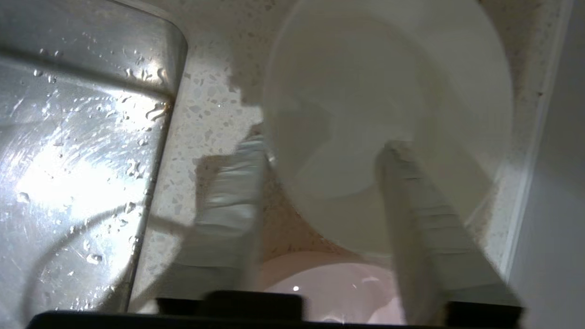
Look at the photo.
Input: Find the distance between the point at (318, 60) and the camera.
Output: 17.6 cm
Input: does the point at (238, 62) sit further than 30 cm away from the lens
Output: no
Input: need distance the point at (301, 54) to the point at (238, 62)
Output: 3.6 cm
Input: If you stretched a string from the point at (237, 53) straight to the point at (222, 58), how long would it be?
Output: 1.0 cm
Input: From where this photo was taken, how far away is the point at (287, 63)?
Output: 17.2 cm
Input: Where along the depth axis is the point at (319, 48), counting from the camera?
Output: 17.6 cm
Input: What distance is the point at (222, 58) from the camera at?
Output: 16.6 cm
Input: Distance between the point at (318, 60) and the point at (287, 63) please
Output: 1.9 cm
